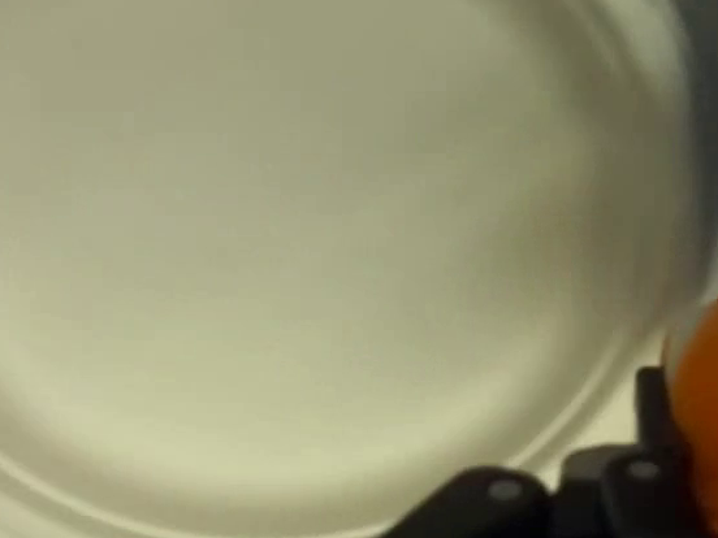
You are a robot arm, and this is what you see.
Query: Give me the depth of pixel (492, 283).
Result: 213 millimeters
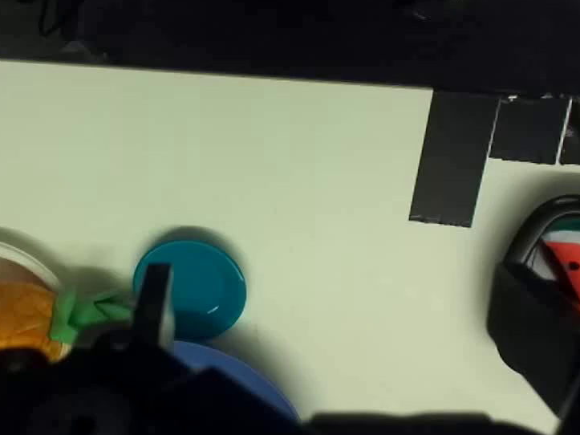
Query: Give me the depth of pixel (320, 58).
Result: 1247 millimeters
